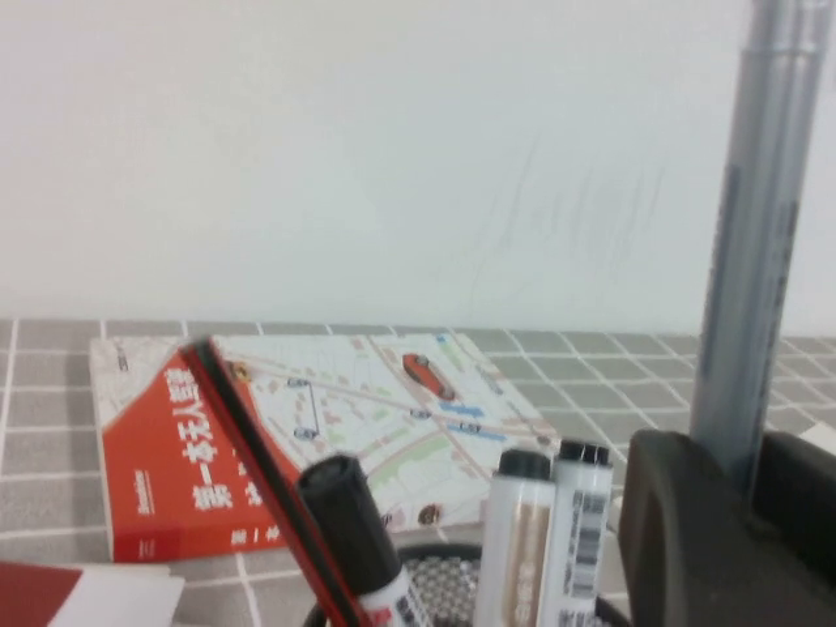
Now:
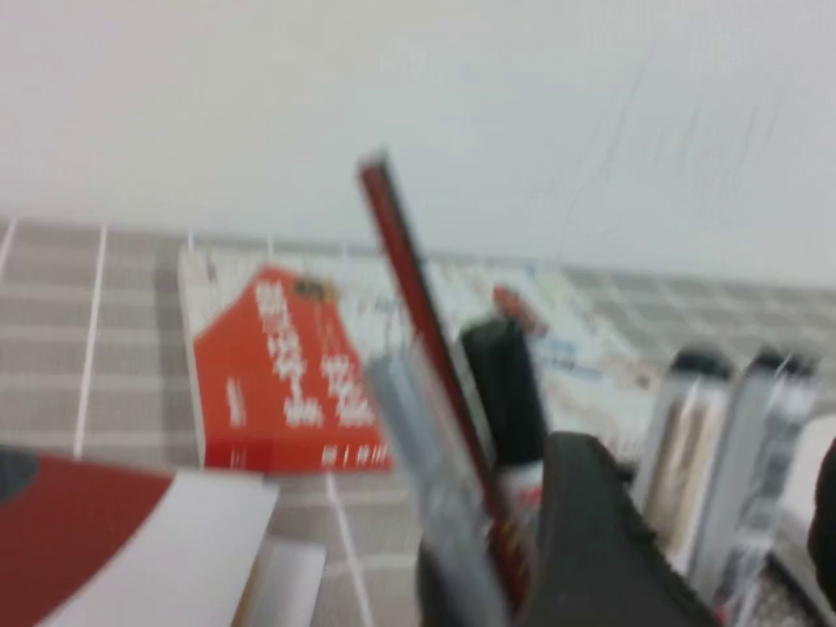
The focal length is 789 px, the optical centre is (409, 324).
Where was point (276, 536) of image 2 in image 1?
[183, 623]
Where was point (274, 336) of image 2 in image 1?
[185, 422]
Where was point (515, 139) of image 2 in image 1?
[417, 214]
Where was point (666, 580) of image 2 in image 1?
on the gripper
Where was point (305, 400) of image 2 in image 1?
[214, 484]
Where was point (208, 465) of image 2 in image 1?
[116, 558]
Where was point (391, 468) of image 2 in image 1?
hidden
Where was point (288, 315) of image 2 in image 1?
[198, 399]
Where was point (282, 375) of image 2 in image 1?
[192, 461]
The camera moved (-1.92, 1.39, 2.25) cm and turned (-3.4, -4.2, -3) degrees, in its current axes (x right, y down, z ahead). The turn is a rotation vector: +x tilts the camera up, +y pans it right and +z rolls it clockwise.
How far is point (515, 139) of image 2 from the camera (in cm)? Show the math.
Same point in image 1: (417, 214)
Lens distortion: small
Without the rotation = (417, 214) rotated by (3.4, 4.2, 3) degrees = (482, 167)
Disparity in x = 482 − 515 = -33 px
Pixels from centre = 482 − 409 = 73 px
Depth = (focal length × move right − pixels from centre × move ahead) ÷ disparity = (789 × (-1.92) − 73 × 2.25) ÷ (-33) = (-1514.88 − 164.25) ÷ (-33) = -1679.13 ÷ (-33) = 50.9 cm
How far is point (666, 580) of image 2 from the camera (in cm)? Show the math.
Same point in image 1: it moves with the camera, so can't triangulate
Depth by eye ≈ 7.1 cm
